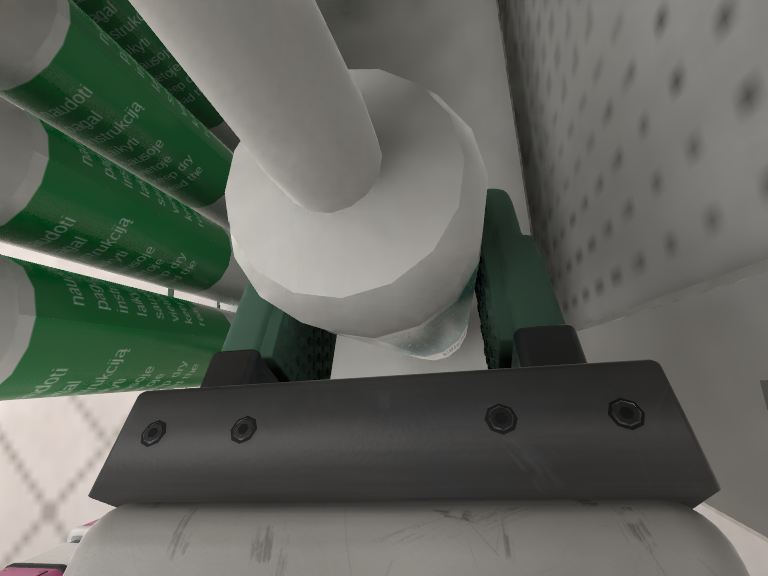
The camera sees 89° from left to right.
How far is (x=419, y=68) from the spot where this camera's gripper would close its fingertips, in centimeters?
27.5

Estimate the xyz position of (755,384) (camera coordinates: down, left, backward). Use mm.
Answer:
(25, -97, -102)

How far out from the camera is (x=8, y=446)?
1.391 metres

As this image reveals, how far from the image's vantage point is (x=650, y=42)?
0.143 meters

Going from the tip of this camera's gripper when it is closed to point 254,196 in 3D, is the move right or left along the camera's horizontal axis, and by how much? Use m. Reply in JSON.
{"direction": "left", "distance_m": 0.026}

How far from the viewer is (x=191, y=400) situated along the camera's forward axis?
0.074 m

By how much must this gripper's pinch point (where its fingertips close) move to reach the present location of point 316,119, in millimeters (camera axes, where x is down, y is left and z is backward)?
(-4, 12, 91)

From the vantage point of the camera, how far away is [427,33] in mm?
344

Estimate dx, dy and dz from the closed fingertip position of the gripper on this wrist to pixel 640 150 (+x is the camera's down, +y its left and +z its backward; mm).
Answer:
(-43, -99, -27)

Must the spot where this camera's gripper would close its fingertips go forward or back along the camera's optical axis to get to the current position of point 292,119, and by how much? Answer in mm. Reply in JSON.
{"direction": "back", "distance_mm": 92}

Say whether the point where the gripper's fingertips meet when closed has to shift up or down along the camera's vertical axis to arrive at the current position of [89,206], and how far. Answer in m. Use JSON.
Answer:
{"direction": "up", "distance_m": 0.018}

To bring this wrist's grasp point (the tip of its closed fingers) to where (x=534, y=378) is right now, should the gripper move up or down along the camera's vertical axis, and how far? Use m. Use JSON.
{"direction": "down", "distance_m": 0.028}

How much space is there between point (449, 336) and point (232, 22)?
0.403 ft

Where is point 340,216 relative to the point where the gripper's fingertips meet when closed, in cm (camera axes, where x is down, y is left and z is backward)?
(0.3, 1.1, 7.4)

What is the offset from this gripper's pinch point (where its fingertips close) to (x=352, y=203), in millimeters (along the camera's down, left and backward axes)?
(1, 9, 74)

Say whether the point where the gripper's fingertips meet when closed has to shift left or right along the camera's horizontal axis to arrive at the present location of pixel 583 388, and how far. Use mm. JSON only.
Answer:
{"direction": "right", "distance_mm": 26}

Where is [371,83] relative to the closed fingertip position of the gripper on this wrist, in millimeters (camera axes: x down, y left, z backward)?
(-20, 7, 67)

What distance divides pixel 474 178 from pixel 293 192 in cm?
2.9

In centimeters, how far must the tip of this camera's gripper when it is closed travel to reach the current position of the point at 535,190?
26.0

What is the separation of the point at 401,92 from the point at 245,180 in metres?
0.029
